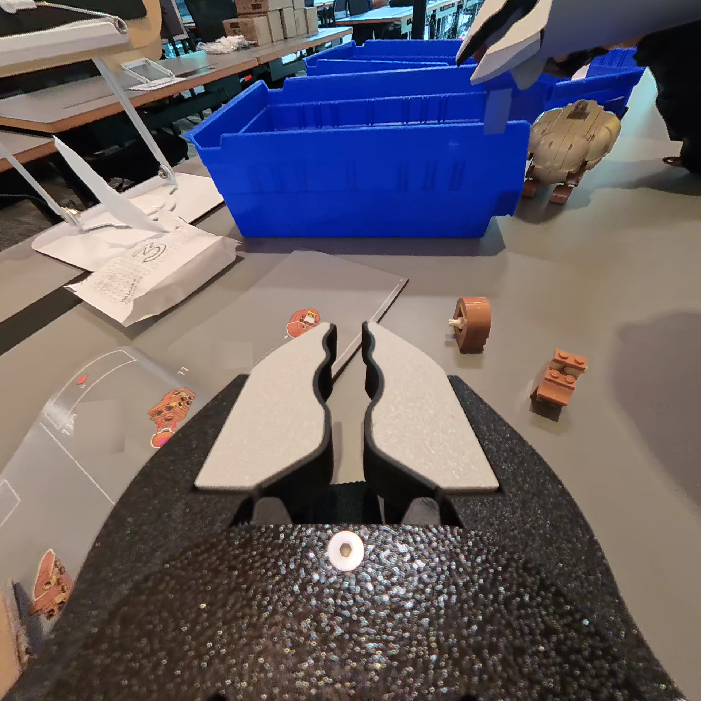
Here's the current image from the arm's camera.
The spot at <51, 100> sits 133.9 cm from the camera.
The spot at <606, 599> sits 4.7 cm from the camera.
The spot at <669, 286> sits 24.3 cm from the camera.
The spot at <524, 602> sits 4.3 cm from the camera.
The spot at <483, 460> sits 6.8 cm from the camera.
